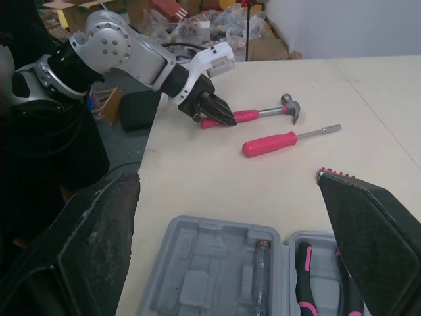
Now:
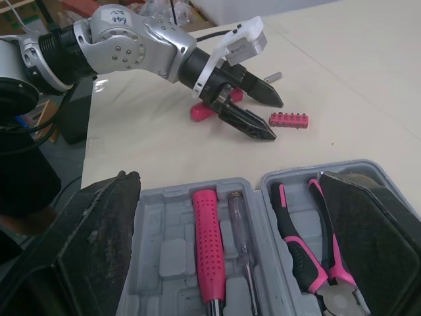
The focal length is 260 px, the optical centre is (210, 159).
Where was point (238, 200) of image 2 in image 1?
[265, 249]
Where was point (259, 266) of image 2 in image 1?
out of view
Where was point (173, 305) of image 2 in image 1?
out of view
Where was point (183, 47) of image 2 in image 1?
moved
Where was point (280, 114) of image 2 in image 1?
[329, 170]
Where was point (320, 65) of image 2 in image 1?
[382, 125]
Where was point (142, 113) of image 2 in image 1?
[197, 135]
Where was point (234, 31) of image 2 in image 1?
moved
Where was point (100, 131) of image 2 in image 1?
[157, 143]
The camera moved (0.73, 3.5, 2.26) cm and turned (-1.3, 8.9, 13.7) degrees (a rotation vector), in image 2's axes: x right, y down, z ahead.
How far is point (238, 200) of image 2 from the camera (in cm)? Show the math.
Match in image 1: (265, 249)
Lens distortion: small
With the camera's turn undone = (265, 249) rotated by (1.3, -8.9, -13.7) degrees = (242, 230)
Parallax in y = 230 - 200 = 30 px
Pixels from centre = 230 - 159 = 71 px
Depth = (focal length · move down - pixels from centre · move ahead) / parallax = (260 · 3.5 - 71 · 2.26) / 30 = (910 - 160.46) / 30 = 749.54 / 30 = 25.0 cm
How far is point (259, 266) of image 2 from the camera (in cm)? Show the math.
Match in image 1: out of view, so can't triangulate
Estimated depth ≈ 19.8 cm
